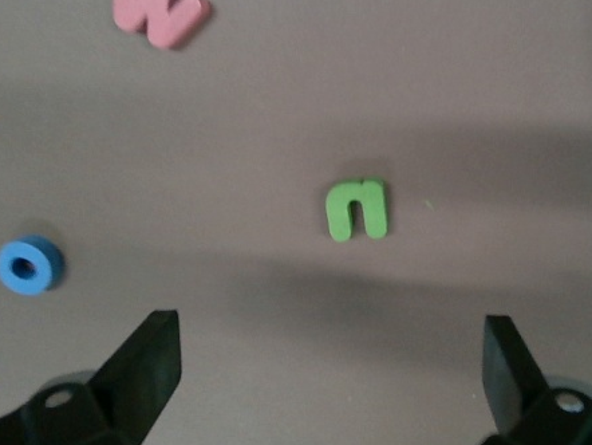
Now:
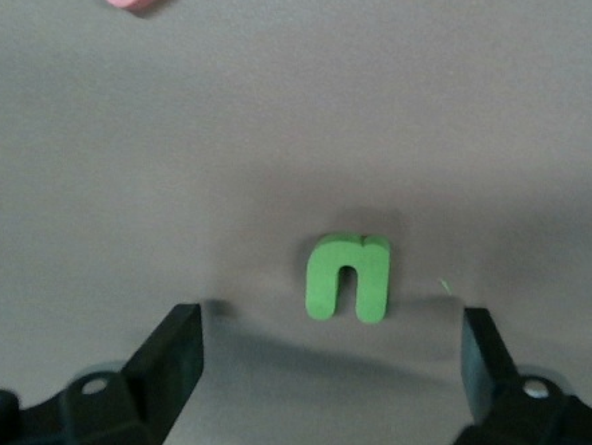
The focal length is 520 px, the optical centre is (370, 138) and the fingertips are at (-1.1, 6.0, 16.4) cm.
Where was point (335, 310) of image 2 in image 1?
[351, 233]
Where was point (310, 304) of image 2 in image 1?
[332, 232]
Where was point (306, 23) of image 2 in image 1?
[293, 33]
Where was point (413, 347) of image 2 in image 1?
[413, 251]
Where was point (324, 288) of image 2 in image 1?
[340, 219]
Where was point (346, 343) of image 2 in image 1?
[363, 257]
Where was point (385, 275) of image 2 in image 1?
[381, 203]
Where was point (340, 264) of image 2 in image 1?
[348, 200]
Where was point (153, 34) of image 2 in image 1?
[187, 61]
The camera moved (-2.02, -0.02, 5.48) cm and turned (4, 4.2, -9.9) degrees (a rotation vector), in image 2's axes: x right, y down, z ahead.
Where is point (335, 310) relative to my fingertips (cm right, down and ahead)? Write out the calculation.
Same point in image 1: (351, 233)
Lens distortion: small
With the camera's turn undone = (351, 233) rotated by (-4, -4.2, 9.9) degrees = (293, 264)
Parallax in y = 264 - 310 = -46 px
Pixels from centre = 264 - 138 = 126 px
Depth = (focal length * move down - pixels from centre * move ahead) / parallax = (520 * (-0.02) - 126 * 5.48) / (-46) = (-10.4 - 690.48) / (-46) = -700.88 / (-46) = 15.2 cm
Right of the camera = (x - centre x) * depth / focal length = (335 - 370) * 15.2 / 520 = -1.0 cm
Down from the camera = (y - centre y) * depth / focal length = (310 - 138) * 15.2 / 520 = 5.0 cm
Offset = (right, down, depth) - fingertips = (-1.0, 5.0, 15.2) - (-1.1, 6.0, 16.4) = (0.1, -1.0, -1.2) cm
Between the fingers? maybe
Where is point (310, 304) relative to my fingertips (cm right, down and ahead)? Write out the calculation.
Same point in image 1: (332, 232)
Lens distortion: small
With the camera's turn undone = (332, 232) rotated by (-4, -4.2, 9.9) degrees = (273, 259)
Parallax in y = 259 - 304 = -45 px
Pixels from centre = 259 - 138 = 121 px
Depth = (focal length * move down - pixels from centre * move ahead) / parallax = (520 * (-0.02) - 121 * 5.48) / (-45) = (-10.4 - 663.08) / (-45) = -673.48 / (-45) = 15.0 cm
Right of the camera = (x - centre x) * depth / focal length = (310 - 370) * 15.0 / 520 = -1.7 cm
Down from the camera = (y - centre y) * depth / focal length = (304 - 138) * 15.0 / 520 = 4.8 cm
Offset = (right, down, depth) - fingertips = (-1.7, 4.8, 15.0) - (-1.1, 6.0, 16.4) = (-0.6, -1.2, -1.4) cm
Between the fingers? maybe
